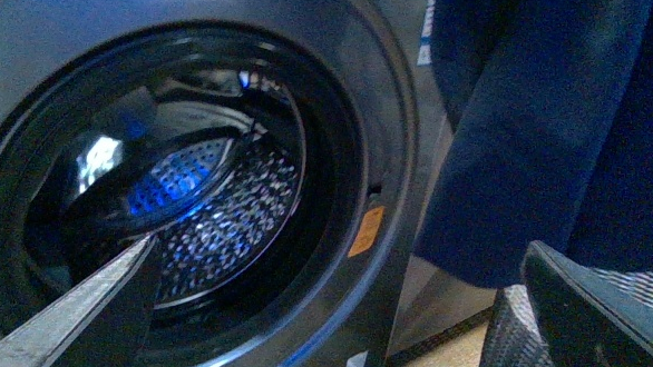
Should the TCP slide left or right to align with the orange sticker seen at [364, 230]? Right.
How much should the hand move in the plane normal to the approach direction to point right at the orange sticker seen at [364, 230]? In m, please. Right 0.073 m, down 0.267 m.
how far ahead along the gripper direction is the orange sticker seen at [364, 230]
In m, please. 0.351 m.
